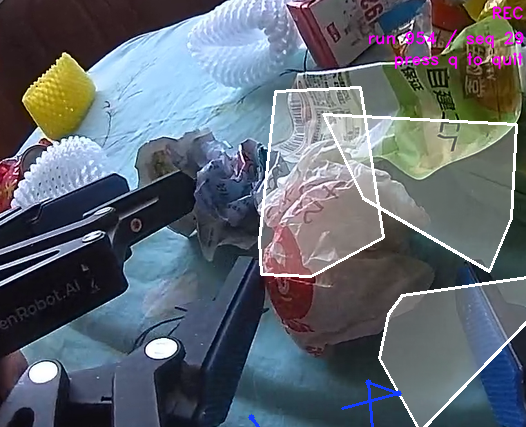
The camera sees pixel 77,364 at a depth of 0.209 meters.
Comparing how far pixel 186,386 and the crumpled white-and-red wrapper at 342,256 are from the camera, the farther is the crumpled white-and-red wrapper at 342,256.
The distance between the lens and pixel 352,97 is 0.152 meters.
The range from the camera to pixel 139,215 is 0.170 meters.
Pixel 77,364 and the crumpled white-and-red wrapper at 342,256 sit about 0.177 meters from each other.
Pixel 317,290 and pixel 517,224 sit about 0.074 meters from each other.
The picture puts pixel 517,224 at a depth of 0.123 meters.
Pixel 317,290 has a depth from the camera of 0.106 meters.
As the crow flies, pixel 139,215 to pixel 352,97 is 0.097 meters.
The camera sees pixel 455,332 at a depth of 0.115 meters.
